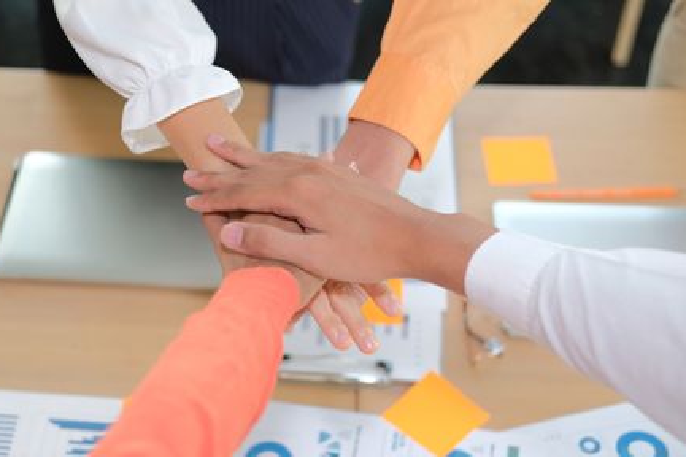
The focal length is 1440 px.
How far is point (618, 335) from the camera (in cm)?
121.6
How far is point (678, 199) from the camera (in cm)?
162.6
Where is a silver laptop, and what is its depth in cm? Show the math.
Location: (102, 224)
Edge pixels: (5, 211), (208, 240)
Apparent size = sqrt((208 - 5)^2 + (240 - 211)^2) = 205 px
Actual size ≈ 22.6 cm
Distance = focal length * actual size / apparent size = 1440 * 22.6 / 205 = 158.8 cm
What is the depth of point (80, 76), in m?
1.785
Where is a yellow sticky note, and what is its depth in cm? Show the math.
Location: (435, 414)
Edge pixels: (388, 408), (485, 421)
Apparent size = sqrt((485 - 388)^2 + (421 - 408)^2) = 98 px
Actual size ≈ 9.9 cm
Distance = focal length * actual size / apparent size = 1440 * 9.9 / 98 = 145.5 cm
